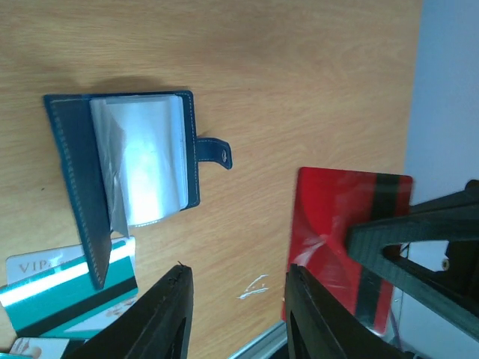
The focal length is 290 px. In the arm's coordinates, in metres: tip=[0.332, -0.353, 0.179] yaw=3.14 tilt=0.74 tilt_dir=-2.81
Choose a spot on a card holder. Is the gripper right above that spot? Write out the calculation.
Card holder: pixel (97, 198)
Going straight down, the gripper lands at: (104, 189)
Error right in the image ~ -0.009 m
Error up in the image ~ -0.002 m
Image right, in the arm's axes = (cos(yaw), sin(yaw)) = (cos(3.14), sin(3.14)) = (-1.000, 0.002)
Image up, in the arm's axes = (-sin(yaw), cos(yaw)) = (-0.002, -1.000)
Move = error right * image right + error up * image up = -0.009 * (-1.000, 0.002) + (-0.002) * (-0.002, -1.000) = (0.009, 0.002) m
Target = tip + move = (0.332, -0.353) + (0.009, 0.002) = (0.341, -0.351) m
Distance to move = sqrt(0.009**2 + 0.002**2) = 0.009 m
Lined up (within 0.02 m)? 0.009 < 0.02, so yes
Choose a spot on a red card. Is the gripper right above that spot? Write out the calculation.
Red card: pixel (337, 200)
Going straight down, the gripper lands at: (104, 189)
Error right in the image ~ 0.067 m
Error up in the image ~ 0.012 m (measured parallel to the ground, though from here the point appears below the landing spot)
Image right, in the arm's axes = (cos(yaw), sin(yaw)) = (cos(3.14), sin(3.14)) = (-1.000, 0.002)
Image up, in the arm's axes = (-sin(yaw), cos(yaw)) = (-0.002, -1.000)
Move = error right * image right + error up * image up = 0.067 * (-1.000, 0.002) + 0.012 * (-0.002, -1.000) = (-0.067, -0.012) m
Target = tip + move = (0.332, -0.353) + (-0.067, -0.012) = (0.265, -0.365) m
Distance to move = sqrt((-0.067)**2 + (-0.012)**2) = 0.068 m
Lined up (within 0.02 m)? 0.068 >= 0.02, so no
